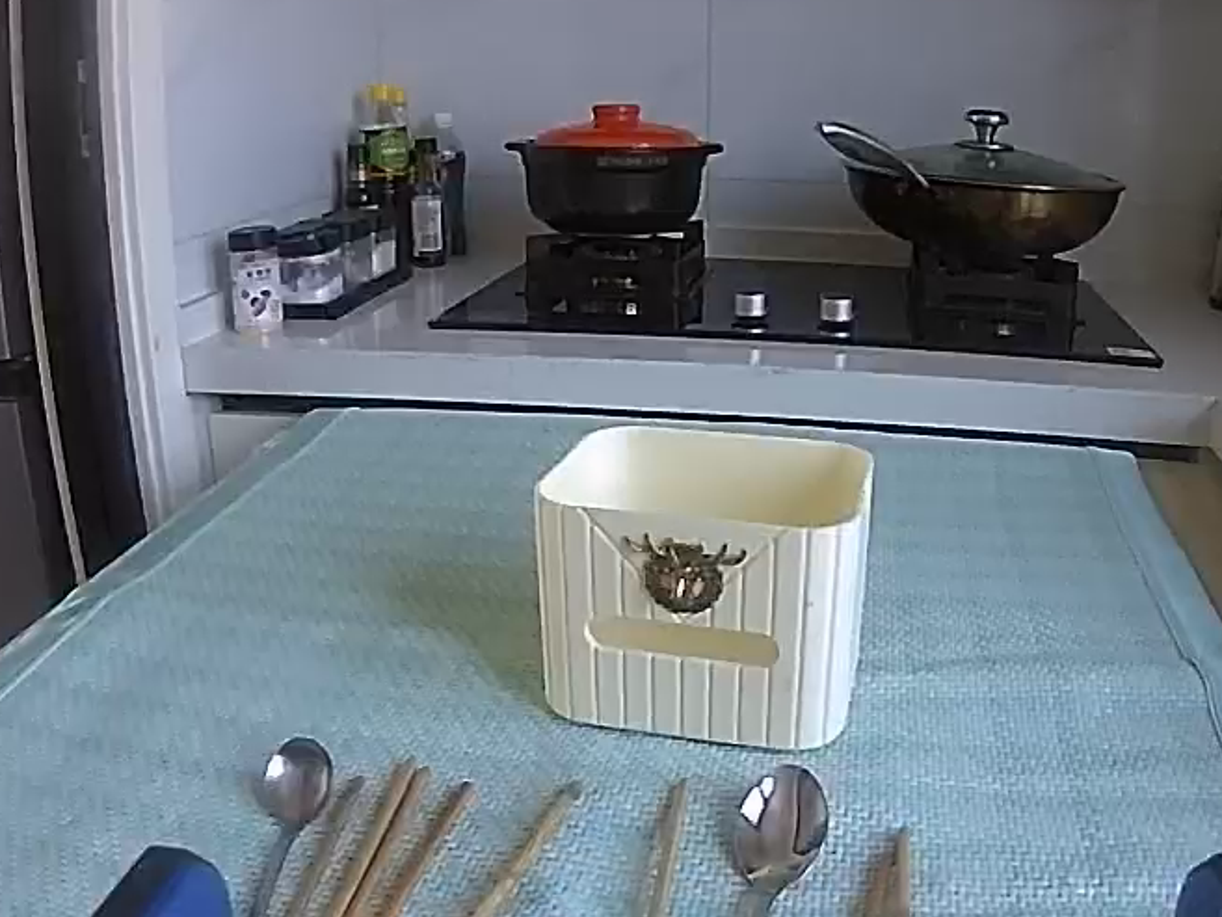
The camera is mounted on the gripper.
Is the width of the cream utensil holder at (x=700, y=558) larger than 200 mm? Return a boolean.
false
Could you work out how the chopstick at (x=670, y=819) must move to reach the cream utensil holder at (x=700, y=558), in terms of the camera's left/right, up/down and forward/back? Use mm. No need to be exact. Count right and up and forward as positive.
14, 118, 30
